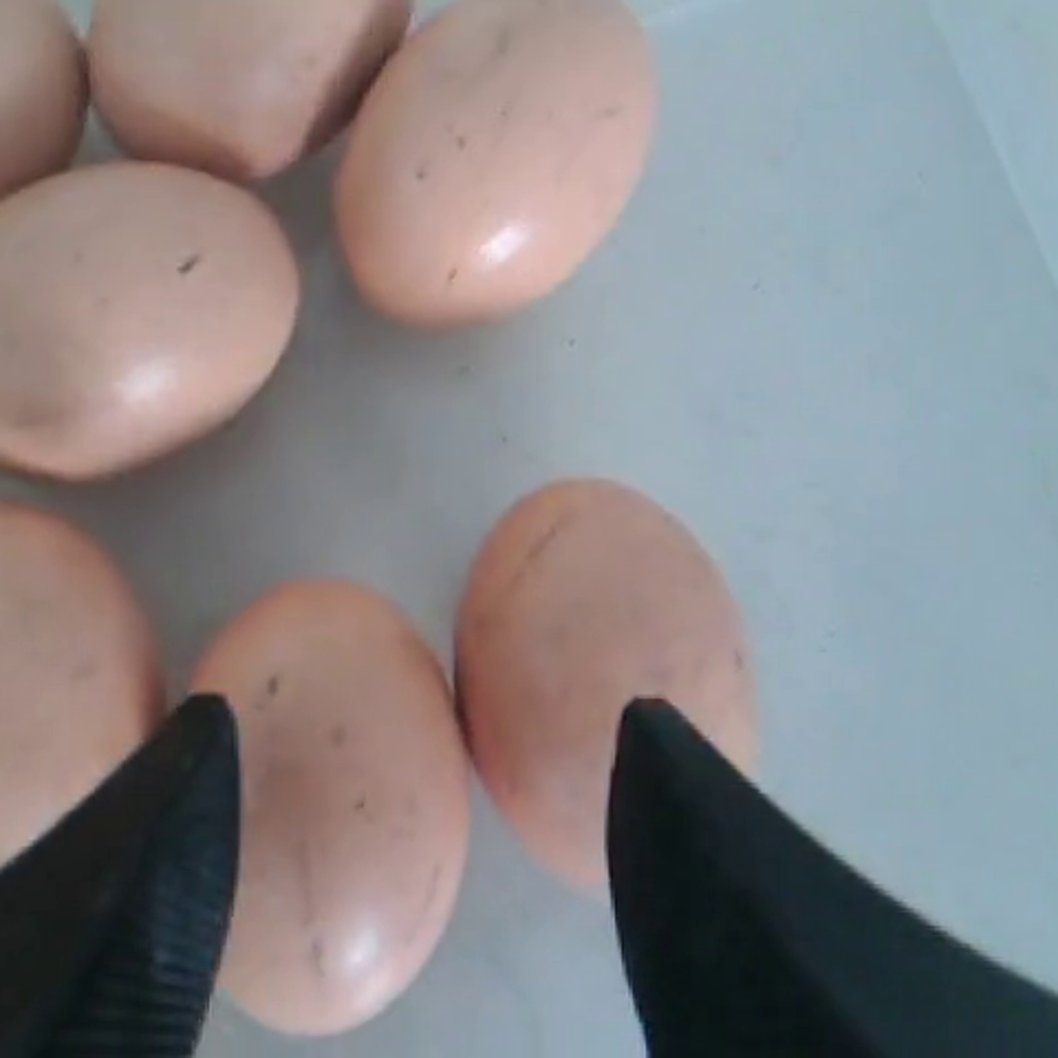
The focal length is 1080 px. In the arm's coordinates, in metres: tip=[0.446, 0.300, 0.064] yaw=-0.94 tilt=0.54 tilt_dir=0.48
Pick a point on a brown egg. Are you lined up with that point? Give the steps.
Brown egg: at (102, 320)
Where the gripper would land: (419, 760)
Gap right in the picture: about -0.043 m
Gap up in the picture: about 0.055 m
Picture right, in the arm's axes = (cos(yaw), sin(yaw)) = (cos(-0.94), sin(-0.94)) = (0.590, -0.808)
Picture up, in the arm's axes = (-sin(yaw), cos(yaw)) = (0.808, 0.590)
Move = gap right * picture right + gap up * picture up = -0.043 * (0.590, -0.808) + 0.055 * (0.808, 0.590) = (0.019, 0.067) m
Goal = tip + move = (0.446, 0.300) + (0.019, 0.067) = (0.465, 0.367) m
Distance to move = sqrt(0.019^2 + 0.067^2) = 0.070 m
Lined up (within 0.02 m)? 0.070 >= 0.02, so no
